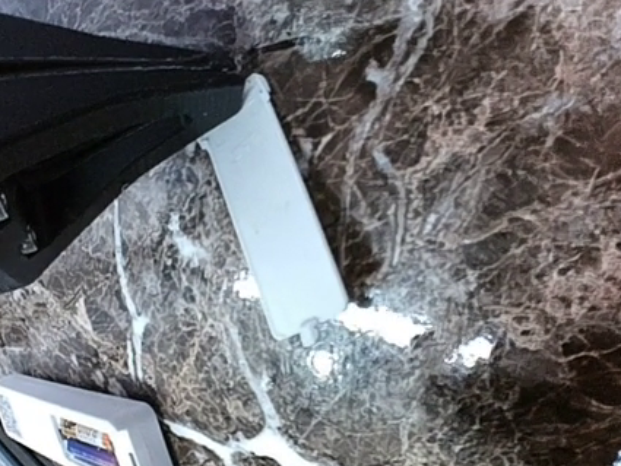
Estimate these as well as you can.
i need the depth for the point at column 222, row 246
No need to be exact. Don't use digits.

One hundred thirty-nine millimetres.

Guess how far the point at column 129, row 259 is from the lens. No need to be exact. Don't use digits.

One hundred sixty-six millimetres.

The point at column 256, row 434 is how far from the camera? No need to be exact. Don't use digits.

One hundred forty-seven millimetres.

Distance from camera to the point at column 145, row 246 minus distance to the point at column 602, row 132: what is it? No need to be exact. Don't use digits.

Seventy-eight millimetres.

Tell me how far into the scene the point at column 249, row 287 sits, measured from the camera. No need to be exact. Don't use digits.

One hundred thirty-seven millimetres.

